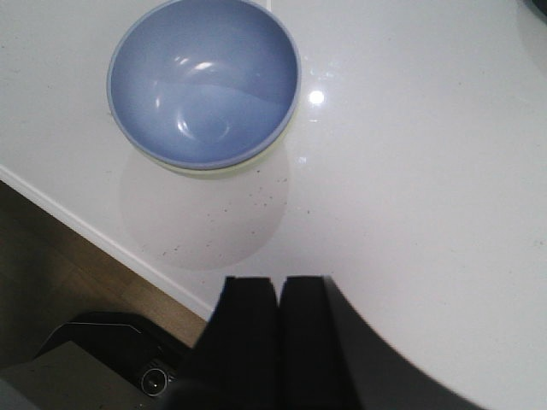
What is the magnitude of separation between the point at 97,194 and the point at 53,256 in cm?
86.4

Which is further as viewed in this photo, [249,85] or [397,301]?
[249,85]

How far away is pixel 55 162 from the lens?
1.161 ft

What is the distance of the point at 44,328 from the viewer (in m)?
1.025

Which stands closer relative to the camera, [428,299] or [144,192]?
[428,299]

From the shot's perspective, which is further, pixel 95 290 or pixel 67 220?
pixel 95 290

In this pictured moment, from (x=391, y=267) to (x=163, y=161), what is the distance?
0.604 feet

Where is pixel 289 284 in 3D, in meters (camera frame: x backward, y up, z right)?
(-0.111, -0.023, 0.005)

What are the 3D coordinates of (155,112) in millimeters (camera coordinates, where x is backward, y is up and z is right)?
(-333, 65, -91)

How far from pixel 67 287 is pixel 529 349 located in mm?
1032

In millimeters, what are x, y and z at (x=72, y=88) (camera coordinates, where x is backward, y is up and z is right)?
(-378, 95, -177)

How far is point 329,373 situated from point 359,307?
24.3cm

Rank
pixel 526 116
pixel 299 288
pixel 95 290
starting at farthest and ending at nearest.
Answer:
pixel 95 290 → pixel 526 116 → pixel 299 288

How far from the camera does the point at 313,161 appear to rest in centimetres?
35.0

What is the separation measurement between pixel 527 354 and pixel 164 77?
0.339 meters

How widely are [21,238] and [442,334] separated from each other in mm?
1109

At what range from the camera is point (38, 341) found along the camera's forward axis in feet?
3.331

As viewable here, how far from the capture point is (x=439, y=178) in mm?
343

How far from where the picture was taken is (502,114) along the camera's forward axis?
14.24 inches

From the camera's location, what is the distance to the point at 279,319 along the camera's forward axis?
9.8 centimetres

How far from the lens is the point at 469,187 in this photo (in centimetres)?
34.0

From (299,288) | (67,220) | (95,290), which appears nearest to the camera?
(299,288)

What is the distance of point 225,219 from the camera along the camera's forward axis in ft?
1.098
